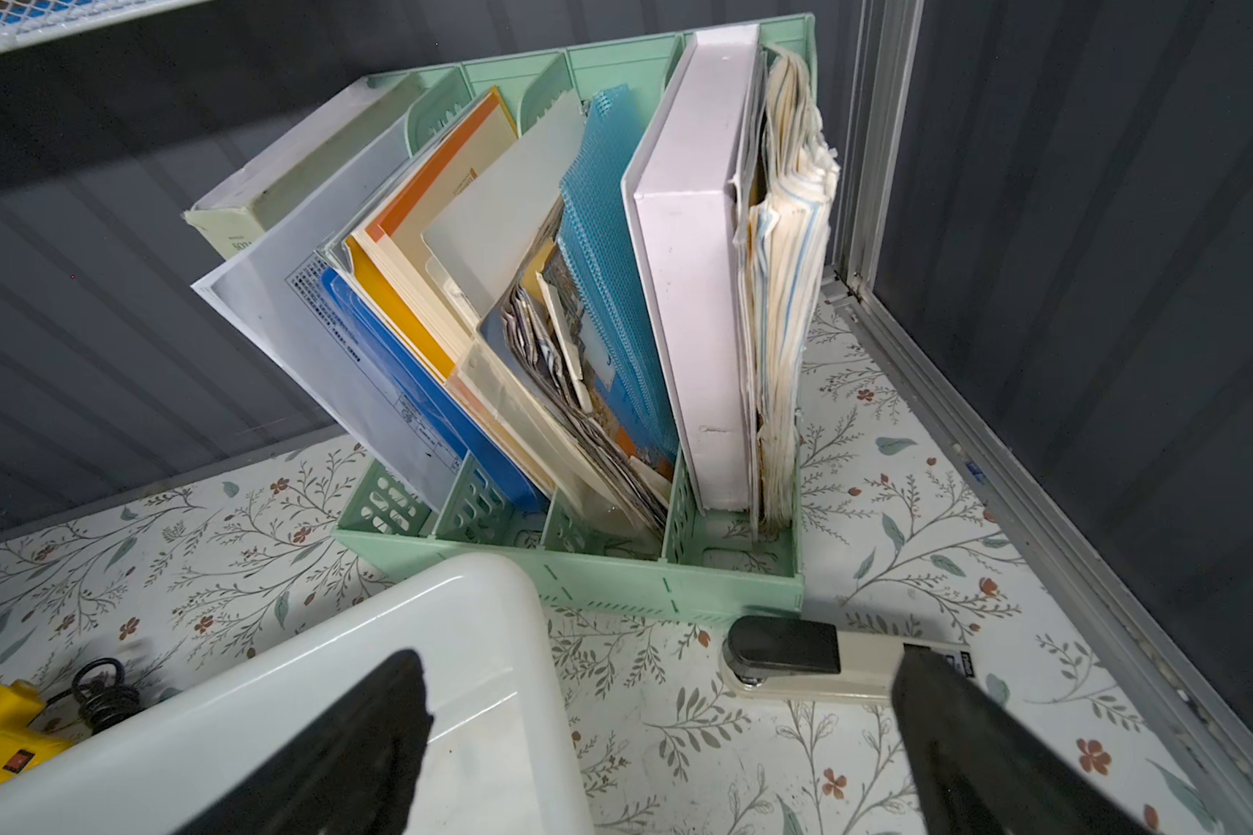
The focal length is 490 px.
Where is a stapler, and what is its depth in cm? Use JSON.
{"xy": [786, 659], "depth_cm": 29.2}
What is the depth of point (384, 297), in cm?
26.8
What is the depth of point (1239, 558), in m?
0.28
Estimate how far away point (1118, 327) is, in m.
0.32
